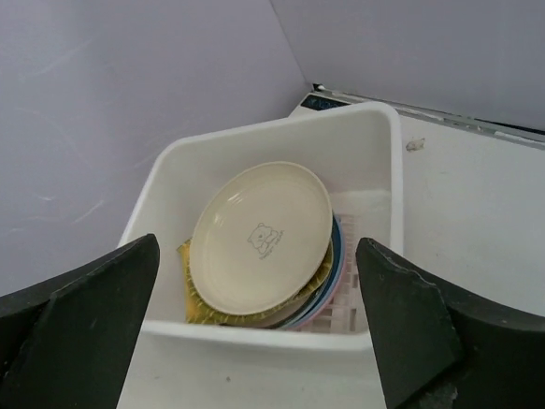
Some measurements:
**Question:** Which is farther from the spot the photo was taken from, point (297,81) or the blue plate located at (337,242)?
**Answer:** I'd go with point (297,81).

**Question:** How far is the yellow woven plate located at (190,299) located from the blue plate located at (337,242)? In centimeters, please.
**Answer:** Straight line: 22.3 cm.

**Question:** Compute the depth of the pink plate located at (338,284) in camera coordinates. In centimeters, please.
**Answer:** About 42.9 cm.

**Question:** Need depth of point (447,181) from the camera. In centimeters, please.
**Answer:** Roughly 51.0 cm.

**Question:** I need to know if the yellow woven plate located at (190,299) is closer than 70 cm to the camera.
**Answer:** Yep

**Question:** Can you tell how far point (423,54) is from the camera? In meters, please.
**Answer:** I'd say 0.539 m.

